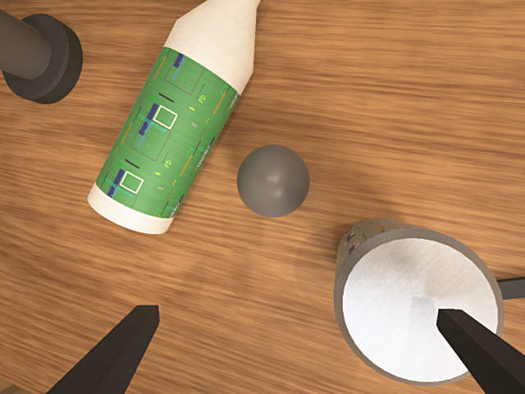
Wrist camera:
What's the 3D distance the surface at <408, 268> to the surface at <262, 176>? 11.2 centimetres
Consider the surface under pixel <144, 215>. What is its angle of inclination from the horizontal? 51 degrees
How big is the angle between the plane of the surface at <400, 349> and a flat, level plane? 0 degrees
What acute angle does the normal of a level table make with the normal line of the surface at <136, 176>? 21 degrees
